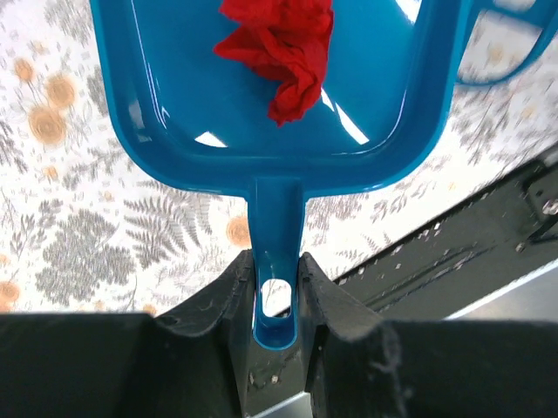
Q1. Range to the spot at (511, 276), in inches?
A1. 15.6 inches.

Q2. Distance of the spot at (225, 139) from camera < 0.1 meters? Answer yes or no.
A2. No.

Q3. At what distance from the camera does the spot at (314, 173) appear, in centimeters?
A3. 12.9 centimeters.

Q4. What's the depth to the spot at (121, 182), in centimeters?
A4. 37.8 centimeters.

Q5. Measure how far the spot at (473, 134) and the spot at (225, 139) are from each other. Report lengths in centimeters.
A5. 30.7 centimeters.

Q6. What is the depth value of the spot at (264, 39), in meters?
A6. 0.104 meters.

